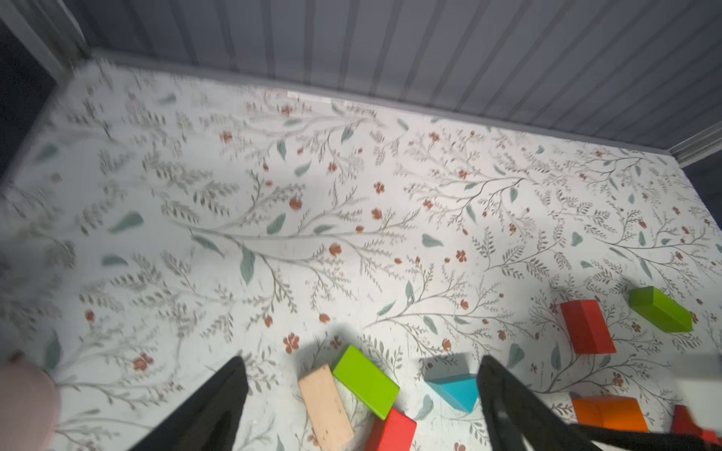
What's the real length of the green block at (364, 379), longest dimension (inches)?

About 2.3 inches.

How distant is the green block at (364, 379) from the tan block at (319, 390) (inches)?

About 1.6 inches.

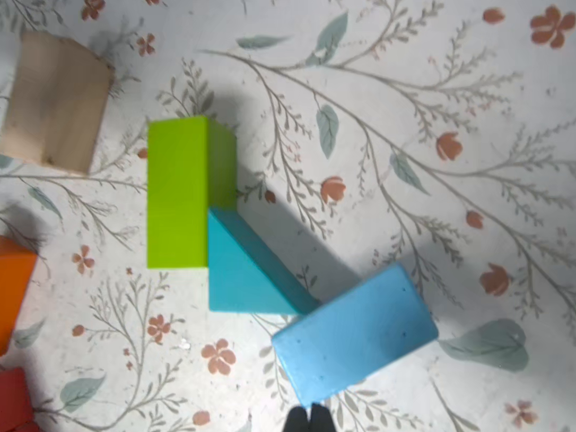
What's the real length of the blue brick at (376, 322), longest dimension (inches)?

About 2.2 inches.

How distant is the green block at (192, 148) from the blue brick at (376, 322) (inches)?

About 3.9 inches.

